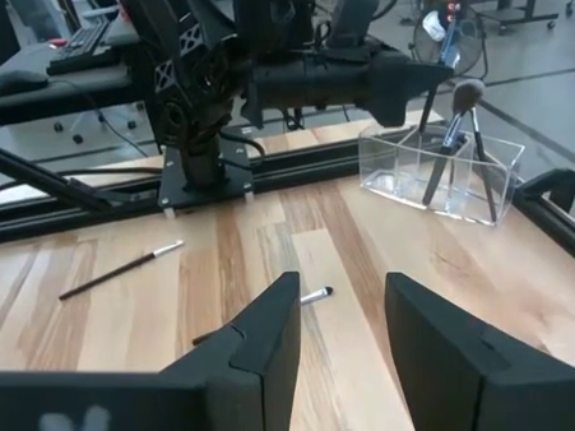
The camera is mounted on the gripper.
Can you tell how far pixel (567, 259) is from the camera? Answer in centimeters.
About 40.4 centimeters from the camera.

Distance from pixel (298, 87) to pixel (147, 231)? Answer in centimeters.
About 26.9 centimeters.

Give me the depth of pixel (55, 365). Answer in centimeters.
It's roughly 37.4 centimeters from the lens.

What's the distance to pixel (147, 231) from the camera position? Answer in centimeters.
Roughly 52.7 centimeters.

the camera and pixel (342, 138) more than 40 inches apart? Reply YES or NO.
NO

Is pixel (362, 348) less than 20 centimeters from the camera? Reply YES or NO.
NO

